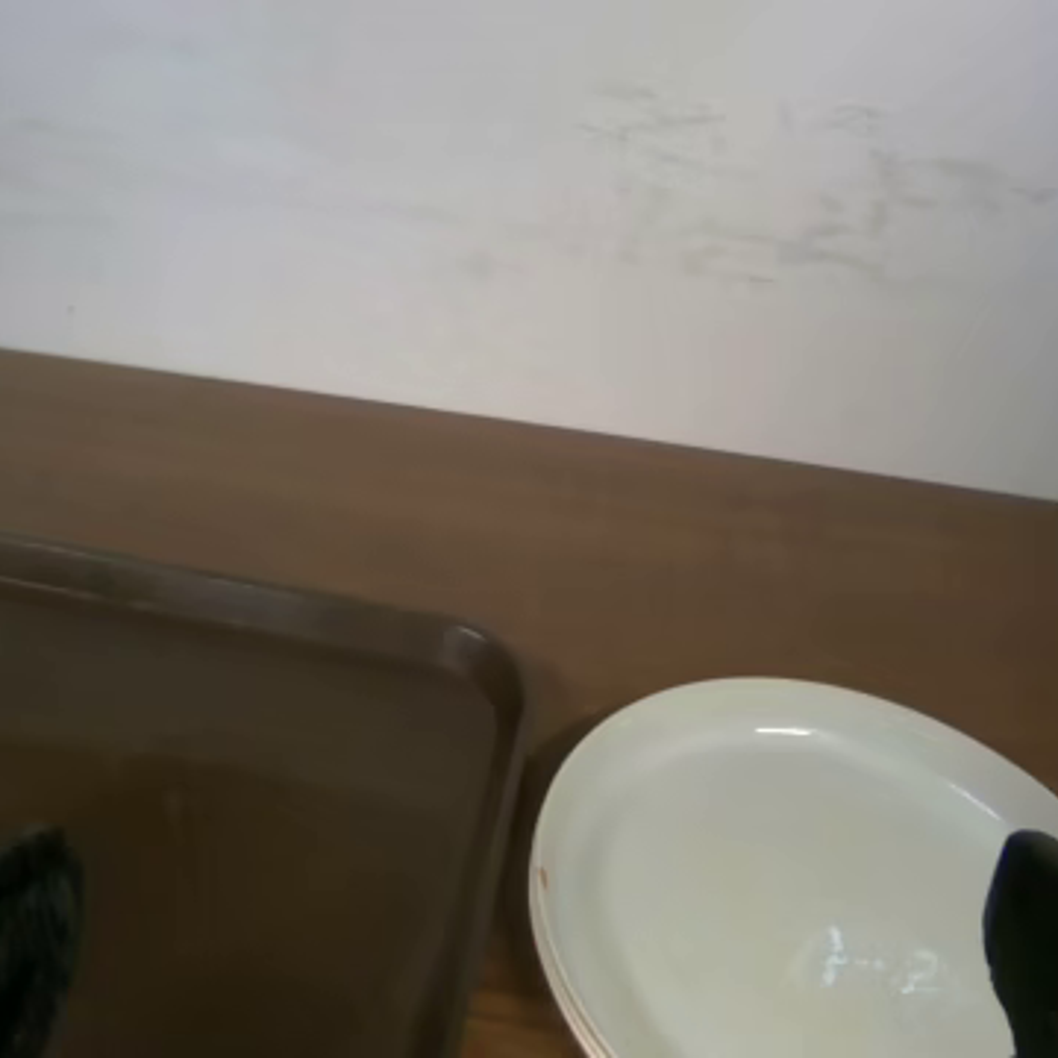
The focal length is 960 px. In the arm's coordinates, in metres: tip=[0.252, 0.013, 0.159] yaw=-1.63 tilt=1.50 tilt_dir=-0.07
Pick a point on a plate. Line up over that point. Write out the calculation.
Plate: at (777, 821)
Spot straight below the gripper: below the image
Error right in the image ≈ 0.103 m
Error up in the image ≈ 0.172 m
Image right, in the arm's axes = (cos(yaw), sin(yaw)) = (cos(-1.63), sin(-1.63)) = (-0.059, -0.998)
Image up, in the arm's axes = (-sin(yaw), cos(yaw)) = (0.998, -0.059)
Move = error right × image right + error up × image up = 0.103 × (-0.059, -0.998) + 0.172 × (0.998, -0.059) = (0.166, -0.113) m
Target = tip + move = (0.252, 0.013) + (0.166, -0.113) = (0.418, -0.100) m
Length of the move = √(0.166² + (-0.113)²) = 0.201 m
Lined up to begin with (within 0.02 m)? 0.201 ≥ 0.02, so no
